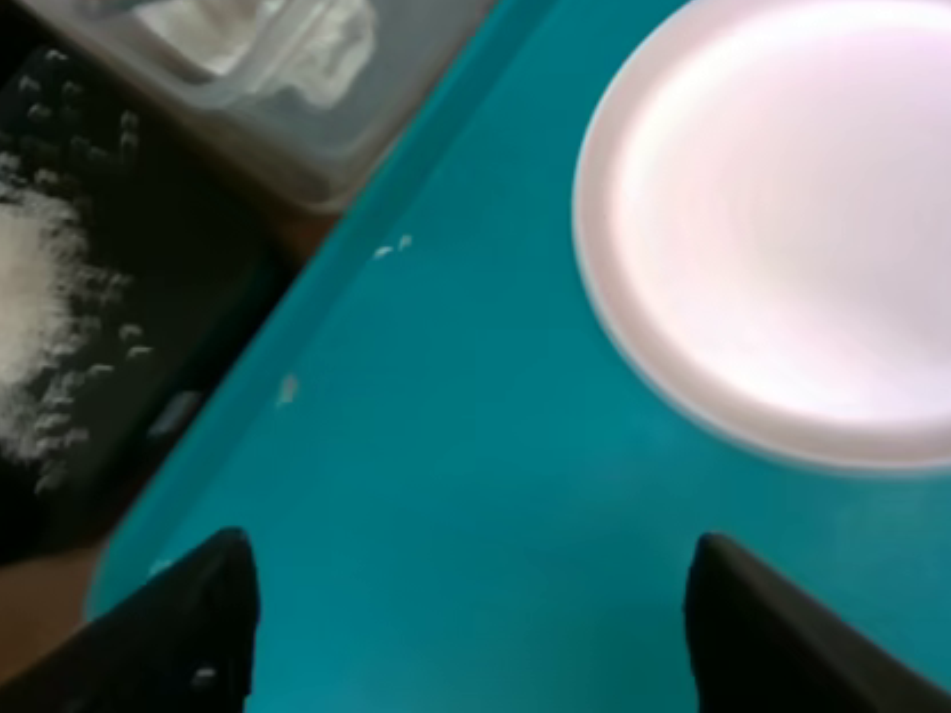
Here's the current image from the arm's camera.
Q1. How far off is the teal tray near 462,481 from the hand's fingertips? (in cm) Answer in a sentence.
A1. The fingertips are 19.2 centimetres from the teal tray near 462,481.

